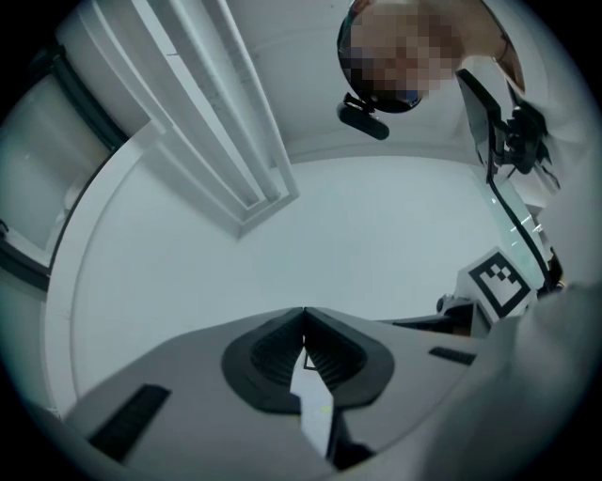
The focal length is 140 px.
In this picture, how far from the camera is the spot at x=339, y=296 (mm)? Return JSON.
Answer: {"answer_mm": 803}
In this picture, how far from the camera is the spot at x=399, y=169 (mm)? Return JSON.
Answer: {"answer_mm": 1100}
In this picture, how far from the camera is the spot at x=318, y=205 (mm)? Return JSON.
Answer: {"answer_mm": 1084}
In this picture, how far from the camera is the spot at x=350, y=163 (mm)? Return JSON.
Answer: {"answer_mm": 1214}
